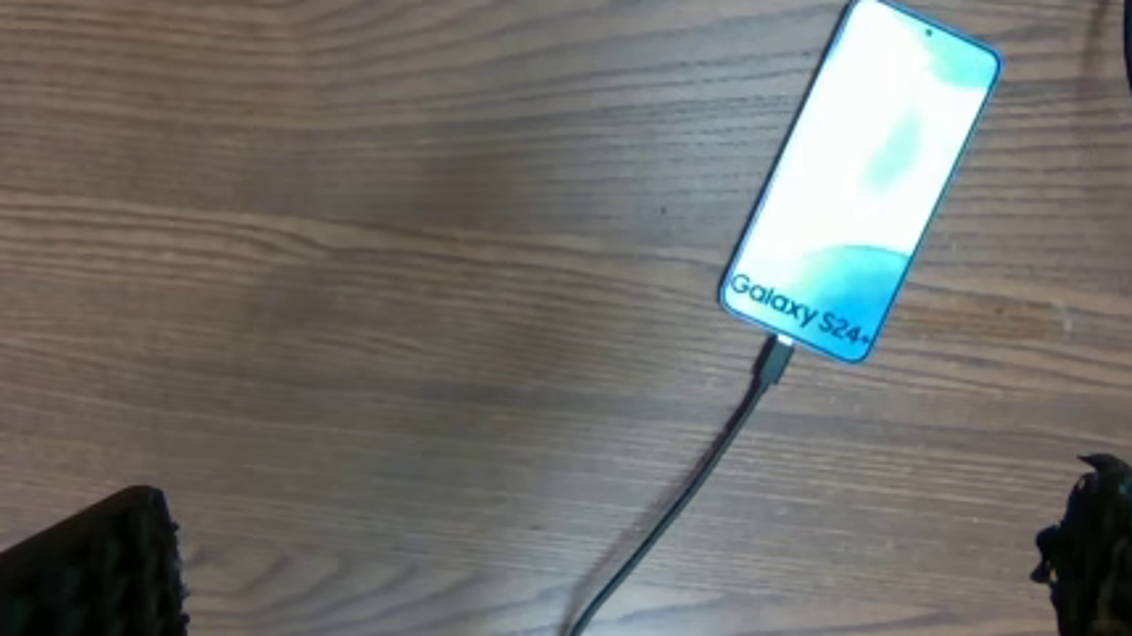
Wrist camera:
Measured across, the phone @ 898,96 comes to 75 mm.
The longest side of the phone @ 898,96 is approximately 157 mm.
